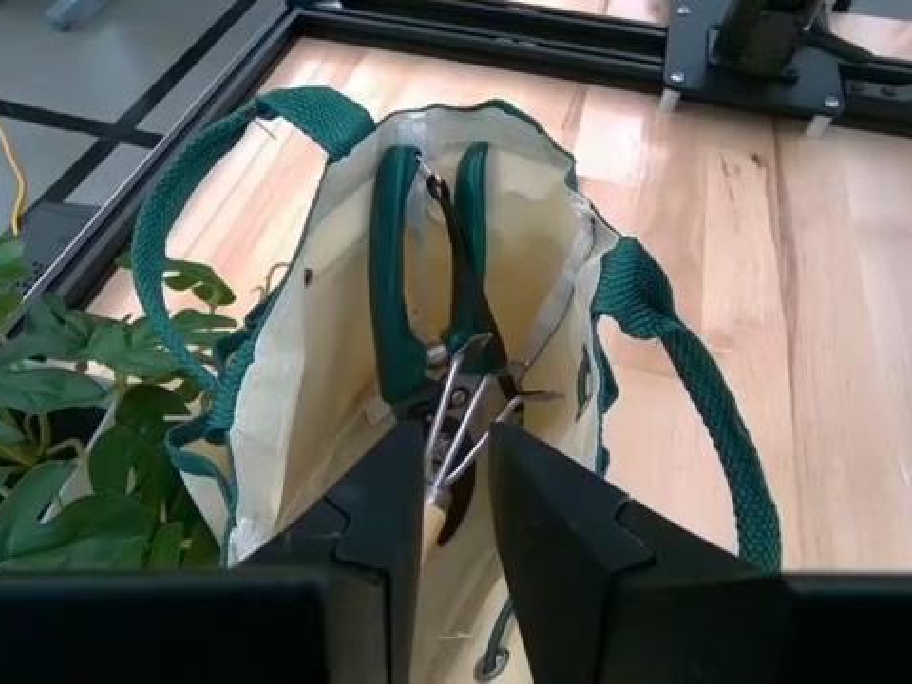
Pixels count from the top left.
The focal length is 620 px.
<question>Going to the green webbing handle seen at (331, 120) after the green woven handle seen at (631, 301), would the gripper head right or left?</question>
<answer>left</answer>
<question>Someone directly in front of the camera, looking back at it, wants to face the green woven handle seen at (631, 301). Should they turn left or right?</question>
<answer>left</answer>
